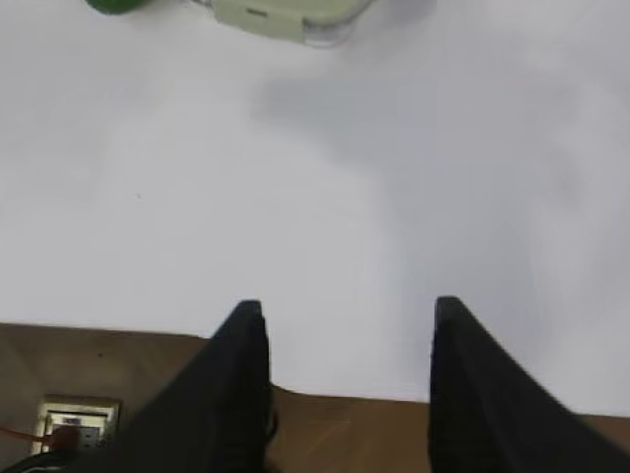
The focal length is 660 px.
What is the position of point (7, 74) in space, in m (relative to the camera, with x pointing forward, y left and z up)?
(0.382, 0.171, 0.091)

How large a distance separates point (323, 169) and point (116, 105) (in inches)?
4.77

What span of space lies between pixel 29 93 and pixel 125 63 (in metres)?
0.06

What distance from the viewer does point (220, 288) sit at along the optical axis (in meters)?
0.35

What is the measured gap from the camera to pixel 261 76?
37.3cm

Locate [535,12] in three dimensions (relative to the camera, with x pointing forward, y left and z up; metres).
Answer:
(0.371, -0.126, 0.128)

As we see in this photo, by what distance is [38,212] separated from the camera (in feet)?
1.19

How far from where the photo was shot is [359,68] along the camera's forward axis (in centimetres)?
37.0

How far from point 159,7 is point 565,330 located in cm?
28.5

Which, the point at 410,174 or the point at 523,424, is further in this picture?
the point at 410,174

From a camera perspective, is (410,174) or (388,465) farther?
(388,465)

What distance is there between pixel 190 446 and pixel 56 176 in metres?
0.32

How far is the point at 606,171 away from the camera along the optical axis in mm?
349

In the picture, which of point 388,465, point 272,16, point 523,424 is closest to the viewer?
point 523,424

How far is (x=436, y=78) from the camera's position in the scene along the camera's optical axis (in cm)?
36.7

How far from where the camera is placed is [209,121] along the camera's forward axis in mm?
369

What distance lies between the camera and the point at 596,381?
32.8 centimetres

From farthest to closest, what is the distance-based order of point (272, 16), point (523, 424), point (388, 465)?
point (388, 465) > point (272, 16) > point (523, 424)

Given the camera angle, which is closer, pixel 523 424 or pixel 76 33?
pixel 523 424

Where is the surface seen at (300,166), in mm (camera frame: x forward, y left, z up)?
(360, 8, 38)

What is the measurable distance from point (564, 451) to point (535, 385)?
16 mm

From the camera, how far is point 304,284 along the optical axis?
0.35 metres

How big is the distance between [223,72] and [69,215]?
113mm
